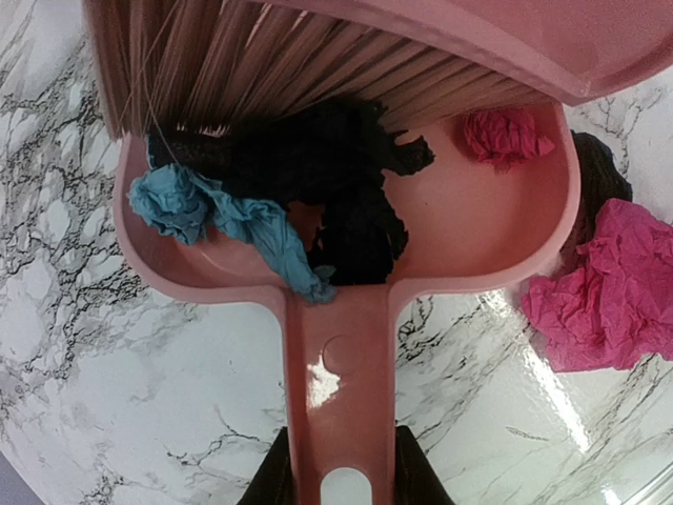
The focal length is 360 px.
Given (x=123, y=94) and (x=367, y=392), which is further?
(x=367, y=392)

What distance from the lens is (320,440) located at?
80mm

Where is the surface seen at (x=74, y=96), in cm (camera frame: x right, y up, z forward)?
(-14.4, 8.7, 13.8)

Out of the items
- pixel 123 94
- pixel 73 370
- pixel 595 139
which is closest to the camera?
pixel 123 94

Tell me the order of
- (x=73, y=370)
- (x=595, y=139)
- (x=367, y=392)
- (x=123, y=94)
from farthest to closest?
(x=73, y=370) > (x=595, y=139) > (x=367, y=392) > (x=123, y=94)

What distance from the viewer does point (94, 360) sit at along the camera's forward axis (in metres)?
0.16

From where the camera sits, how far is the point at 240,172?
82 millimetres

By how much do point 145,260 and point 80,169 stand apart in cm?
10.7

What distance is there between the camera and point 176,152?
3.06 inches

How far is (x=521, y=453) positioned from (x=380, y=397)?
12.4 centimetres

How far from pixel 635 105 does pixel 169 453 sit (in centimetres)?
30.1

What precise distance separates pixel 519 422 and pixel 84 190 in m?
0.24

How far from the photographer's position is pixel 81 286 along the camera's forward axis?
0.508 ft

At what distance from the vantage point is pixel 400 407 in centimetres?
14.7

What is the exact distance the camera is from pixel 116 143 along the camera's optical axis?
0.14 meters

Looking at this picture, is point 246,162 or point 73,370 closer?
point 246,162

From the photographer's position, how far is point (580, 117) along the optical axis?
11.8 cm

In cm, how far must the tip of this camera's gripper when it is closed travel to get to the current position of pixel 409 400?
6.0

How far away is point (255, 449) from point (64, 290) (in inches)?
5.39

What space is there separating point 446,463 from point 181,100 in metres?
0.18

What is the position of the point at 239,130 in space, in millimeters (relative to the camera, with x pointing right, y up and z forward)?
(-26, 32, 82)

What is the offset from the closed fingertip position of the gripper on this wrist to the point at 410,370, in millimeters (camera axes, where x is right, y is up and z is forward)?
(28, 6, 50)

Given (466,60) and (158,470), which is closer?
(466,60)

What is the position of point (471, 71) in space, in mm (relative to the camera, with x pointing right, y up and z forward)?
(29, 43, 69)

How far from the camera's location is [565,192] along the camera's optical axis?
0.08 meters

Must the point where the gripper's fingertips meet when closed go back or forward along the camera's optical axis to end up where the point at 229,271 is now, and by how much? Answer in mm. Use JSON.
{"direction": "forward", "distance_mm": 24}

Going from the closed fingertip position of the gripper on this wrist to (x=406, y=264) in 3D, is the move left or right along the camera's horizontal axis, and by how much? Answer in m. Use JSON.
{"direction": "right", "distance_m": 0.020}
